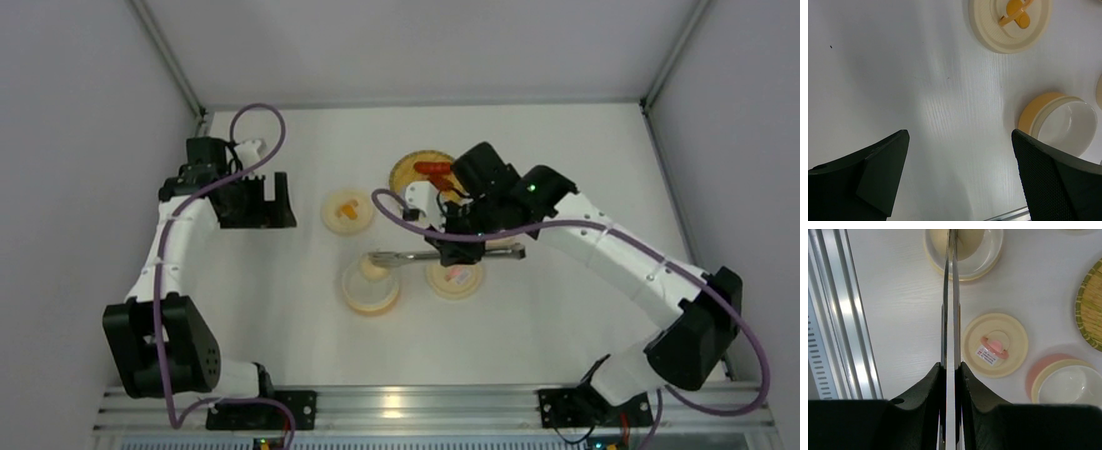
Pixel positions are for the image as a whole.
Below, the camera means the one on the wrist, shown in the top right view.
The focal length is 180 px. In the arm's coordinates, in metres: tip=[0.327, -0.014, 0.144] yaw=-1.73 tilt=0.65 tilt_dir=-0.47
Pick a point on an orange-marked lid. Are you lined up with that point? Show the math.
Orange-marked lid: at (991, 32)
Spot straight below the gripper: (940, 102)
Offset right in the image ~ 0.073 m
Offset up in the image ~ 0.097 m
Image right, in the arm's axes = (cos(yaw), sin(yaw)) = (cos(-1.73), sin(-1.73)) = (-0.159, -0.987)
Image up, in the arm's axes = (-sin(yaw), cos(yaw)) = (0.987, -0.159)
Move = offset right * image right + offset up * image up = 0.073 * (-0.159, -0.987) + 0.097 * (0.987, -0.159) = (0.084, -0.087) m
Target = tip + move = (0.327, -0.014) + (0.084, -0.087) = (0.411, -0.101) m
Distance to move = sqrt(0.084**2 + (-0.087)**2) = 0.121 m
Lined up (within 0.02 m)? 0.121 >= 0.02, so no
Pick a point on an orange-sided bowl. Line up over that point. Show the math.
Orange-sided bowl: at (1028, 117)
Spot straight below the gripper: (940, 102)
Offset right in the image ~ 0.137 m
Offset up in the image ~ -0.028 m
Image right, in the arm's axes = (cos(yaw), sin(yaw)) = (cos(-1.73), sin(-1.73)) = (-0.159, -0.987)
Image up, in the arm's axes = (-sin(yaw), cos(yaw)) = (0.987, -0.159)
Move = offset right * image right + offset up * image up = 0.137 * (-0.159, -0.987) + (-0.028) * (0.987, -0.159) = (-0.049, -0.131) m
Target = tip + move = (0.327, -0.014) + (-0.049, -0.131) = (0.278, -0.145) m
Distance to move = sqrt((-0.049)**2 + (-0.131)**2) = 0.140 m
Lined up already (within 0.02 m)? 0.140 >= 0.02, so no
